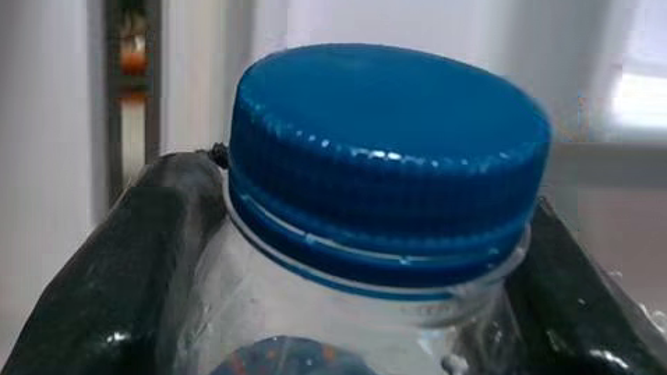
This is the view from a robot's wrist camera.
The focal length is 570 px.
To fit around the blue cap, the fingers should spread 0.034 meters.
